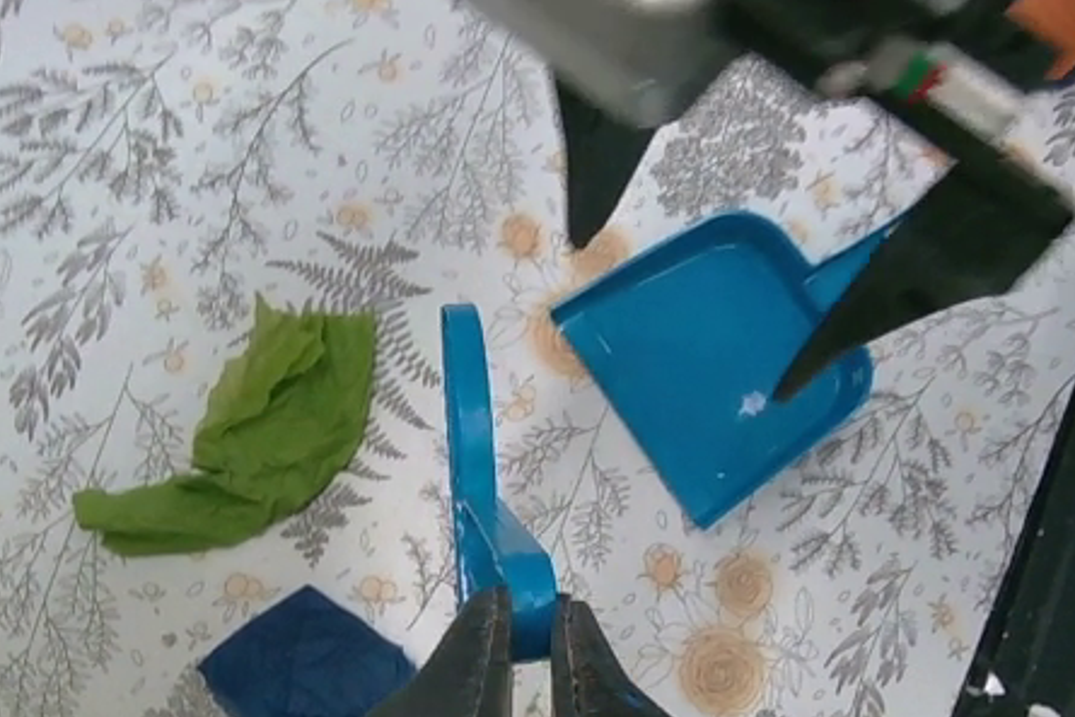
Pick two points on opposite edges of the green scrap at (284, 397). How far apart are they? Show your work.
Real size ≈ 14.6 cm
Opposite edges: (144, 553), (362, 313)
Size in pixels = √((362 - 144)² + (553 - 313)²) = 324 px
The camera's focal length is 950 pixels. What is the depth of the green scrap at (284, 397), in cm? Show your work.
Depth = focal length × real size / size in pixels = 950 × 14.6 / 324 = 42.8 cm
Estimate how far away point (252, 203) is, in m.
0.451
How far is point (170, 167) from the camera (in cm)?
45.1
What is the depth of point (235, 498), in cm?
41.9
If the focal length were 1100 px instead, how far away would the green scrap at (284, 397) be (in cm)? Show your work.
Depth = focal length × real size / size in pixels = 1100 × 14.6 / 324 = 49.6 cm
